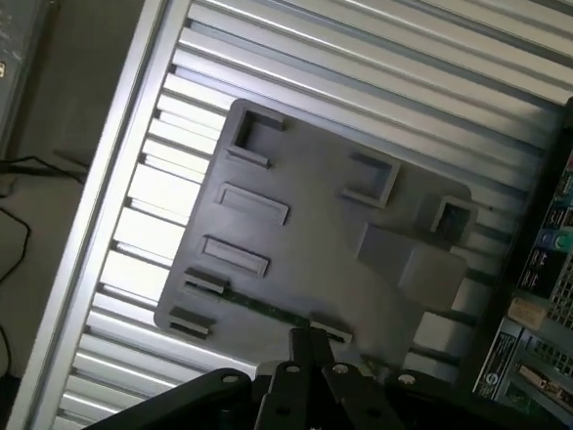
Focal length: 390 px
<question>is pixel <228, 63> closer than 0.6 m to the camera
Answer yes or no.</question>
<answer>Yes</answer>
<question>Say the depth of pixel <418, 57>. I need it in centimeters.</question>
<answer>32.9 cm</answer>
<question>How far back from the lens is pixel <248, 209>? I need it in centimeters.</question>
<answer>31.6 cm</answer>
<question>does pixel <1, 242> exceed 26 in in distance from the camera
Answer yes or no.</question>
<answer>Yes</answer>
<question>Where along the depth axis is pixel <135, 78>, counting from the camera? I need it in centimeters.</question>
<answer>32.3 cm</answer>
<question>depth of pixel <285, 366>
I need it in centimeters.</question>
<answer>10.9 cm</answer>
